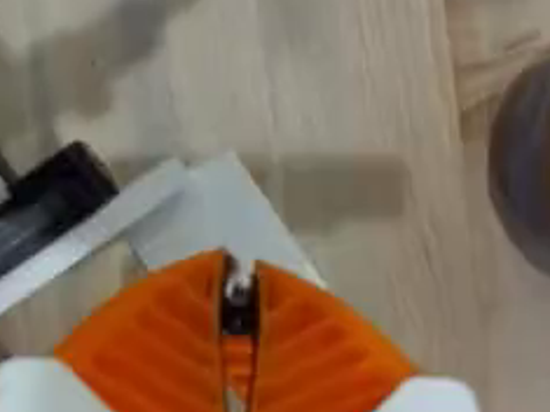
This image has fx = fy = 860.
[request] Out of the surface at x=469, y=300 and the white holder @ x=155, y=221, which one is the farther away? Answer in a sentence.
[reply] The surface at x=469, y=300 is farther.
[request] Guess how far the surface at x=445, y=99 is from the lens. [centimeters] Tell me briefly.
[reply] 43.5cm or so.
[request] How far back from the lens is the surface at x=314, y=378? [centimeters] Tell me briefly.
[reply] 16.4cm from the camera.
[request] Looking at this photo, what's the depth of the surface at x=438, y=347? [centimeters] Answer in a sentence.
[reply] Its depth is about 44.0cm.
[request] What's the distance from my viewpoint to the surface at x=537, y=99? [centimeters] Tell me briefly.
[reply] Roughly 38.0cm.
